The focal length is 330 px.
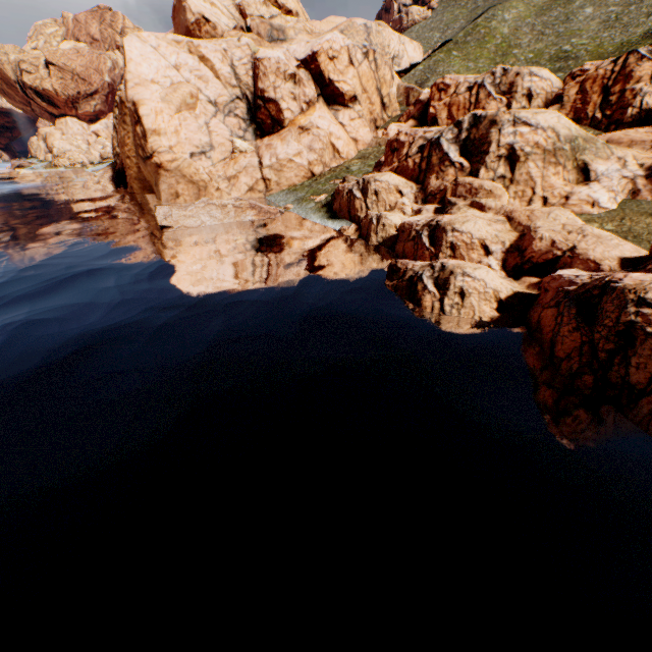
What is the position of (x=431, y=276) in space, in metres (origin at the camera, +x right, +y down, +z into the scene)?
(5.87, -2.75, 18.14)

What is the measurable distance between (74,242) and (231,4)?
6447 centimetres

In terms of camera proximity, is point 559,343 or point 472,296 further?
point 472,296

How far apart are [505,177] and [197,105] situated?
45.0 meters

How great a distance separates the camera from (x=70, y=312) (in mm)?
17797

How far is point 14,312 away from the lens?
17.9m

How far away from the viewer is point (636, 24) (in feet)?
191

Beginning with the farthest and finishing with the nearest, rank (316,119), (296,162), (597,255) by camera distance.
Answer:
1. (316,119)
2. (296,162)
3. (597,255)

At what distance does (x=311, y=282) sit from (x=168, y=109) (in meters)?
41.1

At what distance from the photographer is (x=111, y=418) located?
11273 millimetres

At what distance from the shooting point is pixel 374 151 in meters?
50.0

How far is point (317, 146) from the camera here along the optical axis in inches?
1848

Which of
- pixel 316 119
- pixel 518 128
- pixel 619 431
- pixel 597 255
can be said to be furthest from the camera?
pixel 316 119

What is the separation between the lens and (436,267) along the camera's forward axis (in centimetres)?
1823

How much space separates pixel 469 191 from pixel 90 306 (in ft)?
88.8

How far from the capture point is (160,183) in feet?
144

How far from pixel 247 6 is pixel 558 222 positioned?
7475 cm

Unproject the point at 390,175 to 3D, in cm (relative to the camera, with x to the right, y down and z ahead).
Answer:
(596, -1384, 3003)

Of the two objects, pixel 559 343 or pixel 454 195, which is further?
pixel 454 195

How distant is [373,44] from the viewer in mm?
54812

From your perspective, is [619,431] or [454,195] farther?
[454,195]

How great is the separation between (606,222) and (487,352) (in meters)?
15.8

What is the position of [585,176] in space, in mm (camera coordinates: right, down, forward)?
(19299, -11109, 24266)
